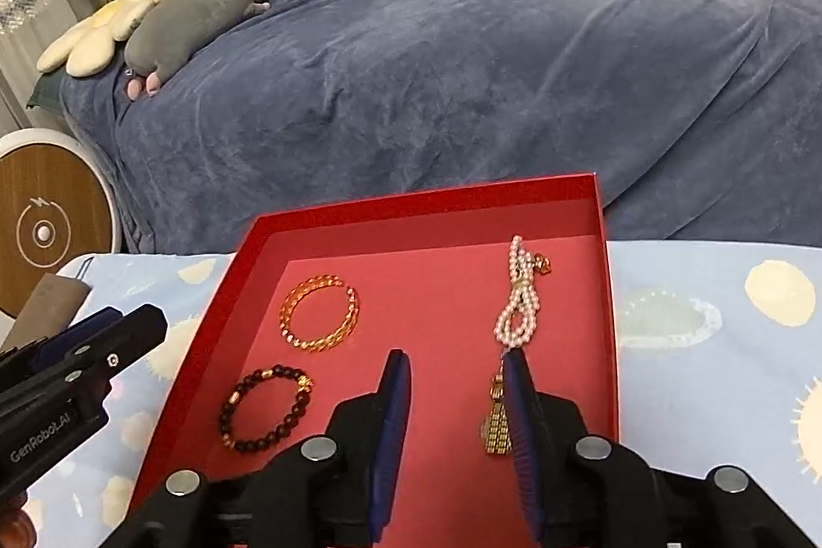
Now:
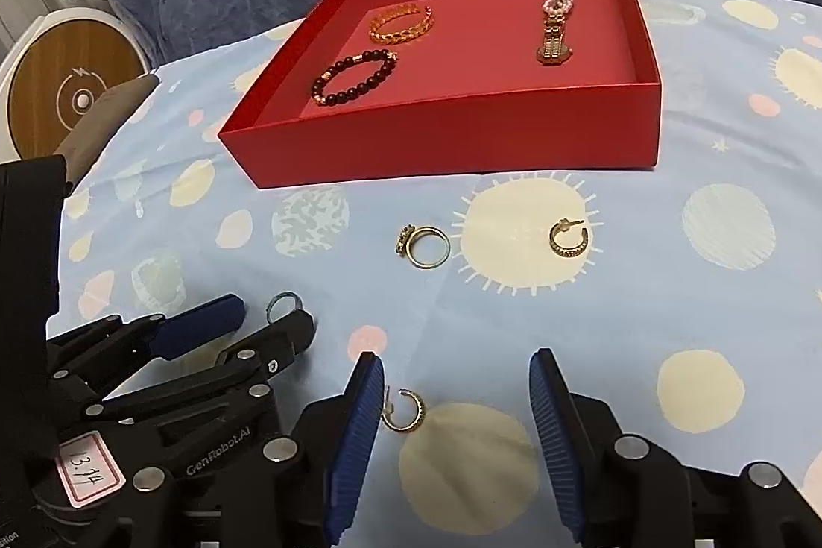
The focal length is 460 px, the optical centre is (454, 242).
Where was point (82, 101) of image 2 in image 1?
[43, 234]
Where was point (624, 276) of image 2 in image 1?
out of view
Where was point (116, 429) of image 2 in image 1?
on the gripper
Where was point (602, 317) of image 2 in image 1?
out of view
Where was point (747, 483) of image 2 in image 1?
on the gripper
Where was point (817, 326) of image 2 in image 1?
out of view
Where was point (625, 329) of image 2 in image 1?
out of view
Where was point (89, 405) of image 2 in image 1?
on the gripper
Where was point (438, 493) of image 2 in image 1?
out of view
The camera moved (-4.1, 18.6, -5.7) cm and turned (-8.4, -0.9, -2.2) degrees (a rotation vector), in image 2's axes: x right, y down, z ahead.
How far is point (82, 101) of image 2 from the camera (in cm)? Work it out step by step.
Same point in image 1: (43, 234)
Lens distortion: too large to triangulate
Estimated depth ~ 84.3 cm
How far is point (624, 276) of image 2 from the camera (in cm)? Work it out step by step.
Same point in image 1: out of view, so can't triangulate
Estimated depth ~ 18.2 cm
